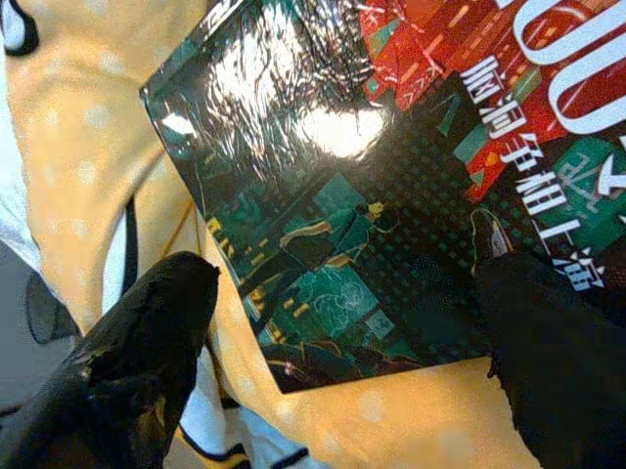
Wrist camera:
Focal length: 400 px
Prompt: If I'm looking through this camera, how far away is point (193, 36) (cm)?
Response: 14.3

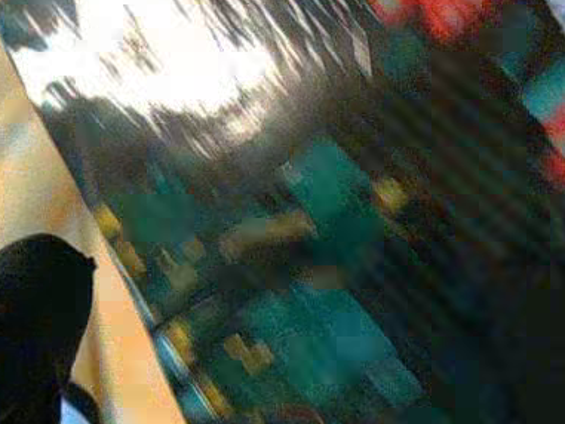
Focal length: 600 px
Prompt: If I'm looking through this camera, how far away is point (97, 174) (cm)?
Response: 14.9

